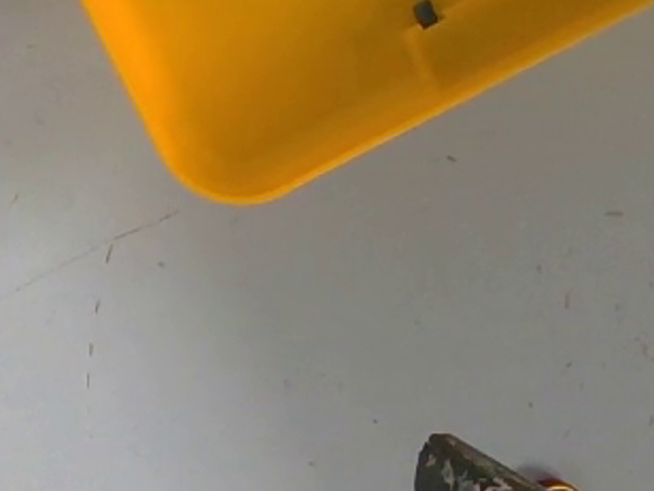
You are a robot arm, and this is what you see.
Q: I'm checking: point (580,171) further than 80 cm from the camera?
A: no
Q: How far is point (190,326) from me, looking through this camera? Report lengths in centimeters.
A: The camera is 32.7 cm from point (190,326).
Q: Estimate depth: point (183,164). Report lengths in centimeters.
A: The depth is 24.5 cm.
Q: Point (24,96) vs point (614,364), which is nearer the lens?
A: Point (24,96).
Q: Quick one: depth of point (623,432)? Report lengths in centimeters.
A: Close to 38.1 cm.
